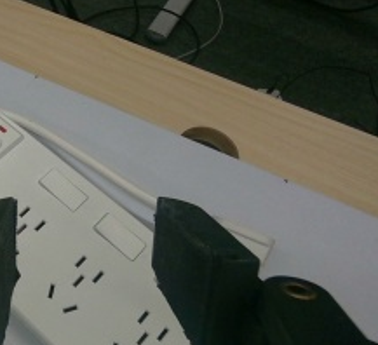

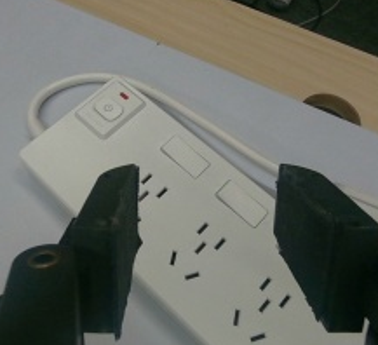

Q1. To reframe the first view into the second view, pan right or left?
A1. left

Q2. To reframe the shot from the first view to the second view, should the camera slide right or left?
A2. left

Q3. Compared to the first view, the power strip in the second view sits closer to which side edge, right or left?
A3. right

